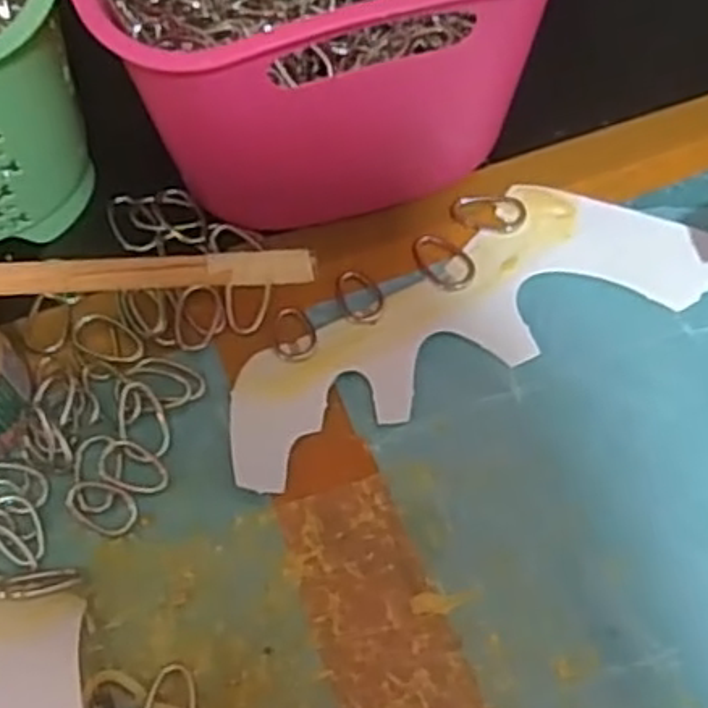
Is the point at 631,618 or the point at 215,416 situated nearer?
the point at 631,618

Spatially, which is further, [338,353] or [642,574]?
[338,353]

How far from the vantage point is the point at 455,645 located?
33.1 centimetres

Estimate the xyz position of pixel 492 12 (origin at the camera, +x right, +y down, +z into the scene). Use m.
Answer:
(0.051, -0.126, 0.343)

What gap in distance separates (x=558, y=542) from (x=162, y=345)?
18.5 cm

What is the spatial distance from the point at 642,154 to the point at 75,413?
285 mm

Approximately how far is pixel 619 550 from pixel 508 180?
178 mm

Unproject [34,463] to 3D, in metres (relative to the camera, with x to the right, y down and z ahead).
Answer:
(-0.131, 0.045, 0.372)

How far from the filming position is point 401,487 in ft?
1.184

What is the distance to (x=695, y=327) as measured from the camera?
1.280ft

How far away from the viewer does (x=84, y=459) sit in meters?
0.368

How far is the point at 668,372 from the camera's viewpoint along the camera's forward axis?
1.255 ft

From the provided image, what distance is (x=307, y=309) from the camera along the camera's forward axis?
40.0 centimetres

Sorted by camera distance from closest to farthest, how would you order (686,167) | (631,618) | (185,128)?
(631,618), (185,128), (686,167)

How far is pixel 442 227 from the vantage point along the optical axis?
0.418 meters

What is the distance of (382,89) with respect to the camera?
36.0cm

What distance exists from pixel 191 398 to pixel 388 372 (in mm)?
84

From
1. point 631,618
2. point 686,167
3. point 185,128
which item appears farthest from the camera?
point 686,167

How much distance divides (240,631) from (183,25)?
249 millimetres

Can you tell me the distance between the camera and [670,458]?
0.365 meters

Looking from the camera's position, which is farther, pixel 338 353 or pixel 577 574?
pixel 338 353

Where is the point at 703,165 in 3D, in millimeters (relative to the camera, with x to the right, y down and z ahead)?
(163, -88, 430)

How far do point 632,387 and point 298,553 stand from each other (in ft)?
0.508
